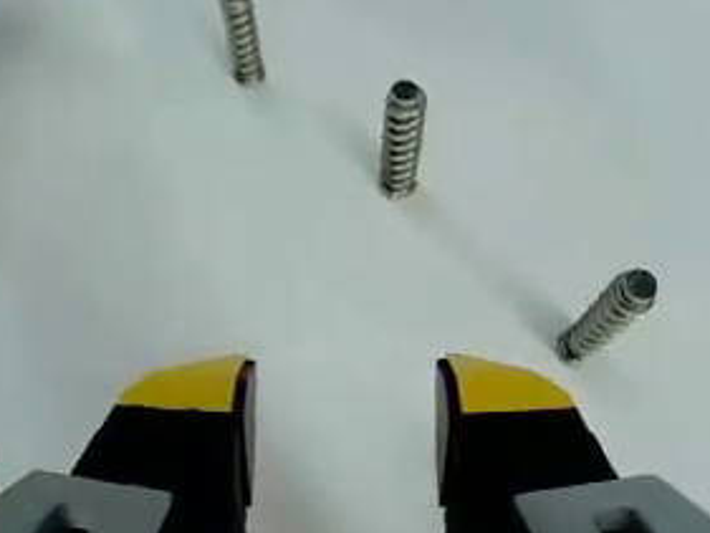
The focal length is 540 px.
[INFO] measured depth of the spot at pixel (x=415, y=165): 22 centimetres
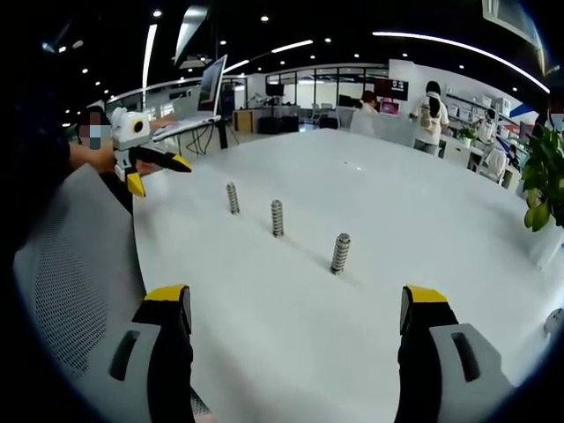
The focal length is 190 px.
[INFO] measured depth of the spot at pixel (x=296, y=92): 523 centimetres
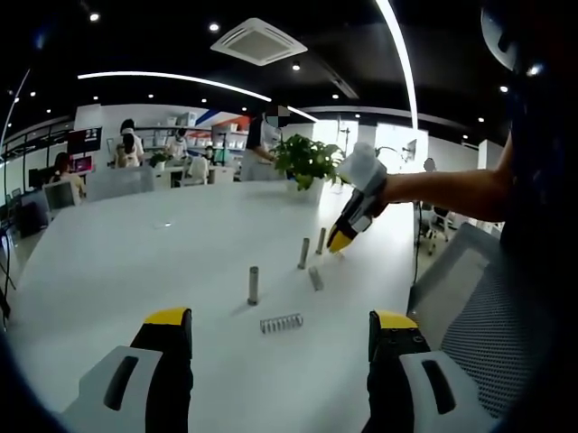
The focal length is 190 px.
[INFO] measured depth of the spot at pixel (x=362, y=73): 272 centimetres
